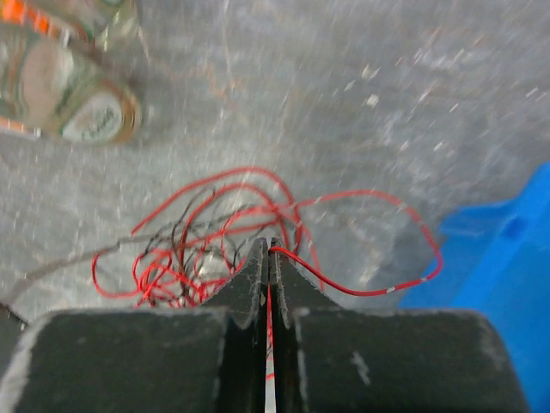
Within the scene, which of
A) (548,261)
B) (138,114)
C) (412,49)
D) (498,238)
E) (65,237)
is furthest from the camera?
(65,237)

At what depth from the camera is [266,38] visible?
297mm

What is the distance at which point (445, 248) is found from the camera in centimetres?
25.1

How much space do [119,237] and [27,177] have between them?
0.126 metres

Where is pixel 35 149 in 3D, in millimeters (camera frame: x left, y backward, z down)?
(247, -345, -60)

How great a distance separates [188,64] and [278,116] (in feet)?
0.330

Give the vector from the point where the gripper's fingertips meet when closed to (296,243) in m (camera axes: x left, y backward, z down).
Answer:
(-0.021, -0.137, 0.013)

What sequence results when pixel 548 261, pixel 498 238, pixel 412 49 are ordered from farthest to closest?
pixel 412 49 → pixel 548 261 → pixel 498 238

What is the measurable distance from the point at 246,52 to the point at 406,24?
0.138 m

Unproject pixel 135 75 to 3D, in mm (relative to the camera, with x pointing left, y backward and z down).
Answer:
(134, -323, -127)

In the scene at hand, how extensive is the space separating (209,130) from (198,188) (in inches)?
2.10

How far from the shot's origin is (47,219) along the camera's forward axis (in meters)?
0.339

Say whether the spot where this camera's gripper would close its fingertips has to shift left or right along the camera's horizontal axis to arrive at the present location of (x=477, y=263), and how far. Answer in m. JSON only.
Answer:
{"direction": "right", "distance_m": 0.099}

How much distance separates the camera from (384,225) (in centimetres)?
27.3

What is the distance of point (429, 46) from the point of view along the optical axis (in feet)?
0.885

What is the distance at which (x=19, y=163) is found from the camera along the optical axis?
0.348 meters

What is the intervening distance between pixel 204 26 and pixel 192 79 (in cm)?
5.1

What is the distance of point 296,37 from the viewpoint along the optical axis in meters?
0.292

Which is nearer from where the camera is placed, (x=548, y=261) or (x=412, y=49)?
(x=548, y=261)

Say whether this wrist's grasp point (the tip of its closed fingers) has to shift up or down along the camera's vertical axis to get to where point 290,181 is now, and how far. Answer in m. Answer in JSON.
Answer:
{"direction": "up", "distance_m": 0.040}

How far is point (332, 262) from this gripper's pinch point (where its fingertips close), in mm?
144

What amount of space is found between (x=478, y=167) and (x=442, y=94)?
0.212ft

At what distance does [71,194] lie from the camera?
334mm

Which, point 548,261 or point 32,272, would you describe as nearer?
point 548,261

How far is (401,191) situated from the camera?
271 millimetres

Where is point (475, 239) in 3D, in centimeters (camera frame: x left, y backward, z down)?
(-11.1, -18.3, 1.8)

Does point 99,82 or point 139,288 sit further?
point 139,288
